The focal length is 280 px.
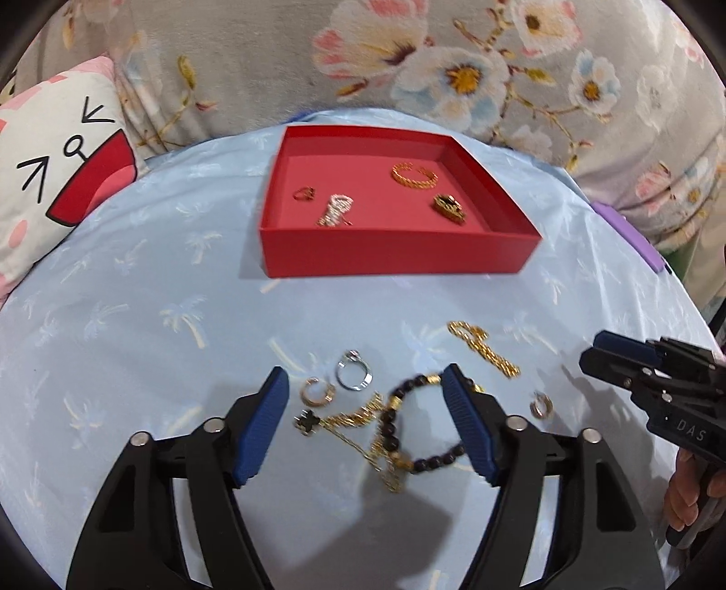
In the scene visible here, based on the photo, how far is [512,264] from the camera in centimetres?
24.0

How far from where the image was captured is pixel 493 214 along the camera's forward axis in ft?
0.942

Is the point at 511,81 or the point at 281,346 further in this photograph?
the point at 511,81

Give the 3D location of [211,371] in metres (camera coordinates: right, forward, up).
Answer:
(-0.093, 0.149, -0.047)

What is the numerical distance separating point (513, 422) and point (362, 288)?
15.8 cm

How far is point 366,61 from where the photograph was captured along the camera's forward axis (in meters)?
0.337

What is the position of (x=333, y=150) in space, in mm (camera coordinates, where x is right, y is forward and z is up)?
(-42, 360, 206)

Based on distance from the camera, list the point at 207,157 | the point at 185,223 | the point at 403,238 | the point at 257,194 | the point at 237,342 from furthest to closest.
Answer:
the point at 207,157
the point at 257,194
the point at 185,223
the point at 403,238
the point at 237,342

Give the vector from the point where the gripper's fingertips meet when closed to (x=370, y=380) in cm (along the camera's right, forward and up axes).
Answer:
(0.5, 3.0, -1.6)

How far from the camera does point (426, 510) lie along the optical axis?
0.351 feet

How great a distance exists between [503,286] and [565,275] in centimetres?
11.2

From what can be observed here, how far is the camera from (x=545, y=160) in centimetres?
49.1

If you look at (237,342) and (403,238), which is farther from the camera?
(403,238)

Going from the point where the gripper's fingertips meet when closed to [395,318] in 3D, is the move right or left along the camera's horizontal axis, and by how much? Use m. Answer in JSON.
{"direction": "right", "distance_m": 0.023}

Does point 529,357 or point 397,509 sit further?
point 529,357

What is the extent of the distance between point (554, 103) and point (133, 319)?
732 millimetres

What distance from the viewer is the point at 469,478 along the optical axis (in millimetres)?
120

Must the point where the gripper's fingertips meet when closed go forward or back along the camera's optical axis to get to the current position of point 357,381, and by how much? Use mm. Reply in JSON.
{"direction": "forward", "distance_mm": 28}

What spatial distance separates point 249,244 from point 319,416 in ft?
0.561

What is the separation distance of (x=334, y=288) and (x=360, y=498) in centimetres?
14.7

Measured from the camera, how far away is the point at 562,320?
21.3 centimetres

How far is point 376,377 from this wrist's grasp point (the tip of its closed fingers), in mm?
36

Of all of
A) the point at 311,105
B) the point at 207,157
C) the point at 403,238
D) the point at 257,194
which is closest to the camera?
the point at 403,238

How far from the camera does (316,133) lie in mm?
336

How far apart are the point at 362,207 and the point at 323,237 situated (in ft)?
0.383

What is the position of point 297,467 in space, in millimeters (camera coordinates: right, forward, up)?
(-33, 119, -87)

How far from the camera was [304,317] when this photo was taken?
0.188 meters
